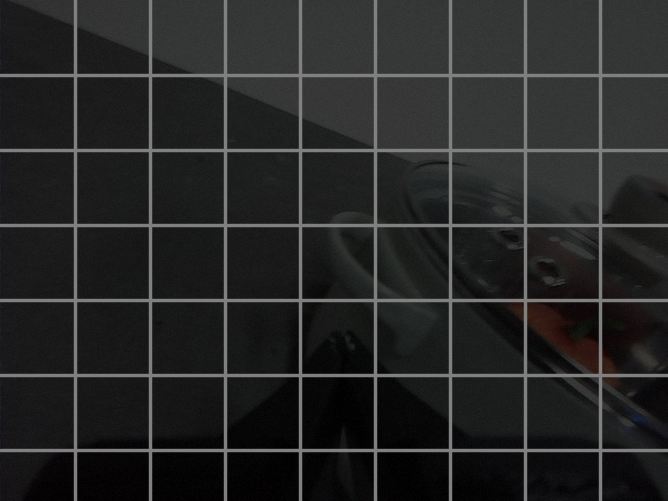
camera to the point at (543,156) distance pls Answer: roughly 33.0 inches
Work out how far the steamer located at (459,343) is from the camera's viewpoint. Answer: roughly 7.4 inches
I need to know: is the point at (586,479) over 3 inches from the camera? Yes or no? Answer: no
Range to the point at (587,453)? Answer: roughly 2.1 inches
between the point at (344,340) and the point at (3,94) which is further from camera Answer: the point at (3,94)
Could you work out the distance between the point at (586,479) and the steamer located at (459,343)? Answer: roughly 5.4 inches
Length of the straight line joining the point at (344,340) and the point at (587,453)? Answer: roughly 2.9 inches
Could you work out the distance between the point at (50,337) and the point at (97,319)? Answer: roughly 1.0 inches
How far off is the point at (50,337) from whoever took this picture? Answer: roughly 10.0 inches
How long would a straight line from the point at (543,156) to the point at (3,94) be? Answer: roughly 30.6 inches
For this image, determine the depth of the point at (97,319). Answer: roughly 10.8 inches
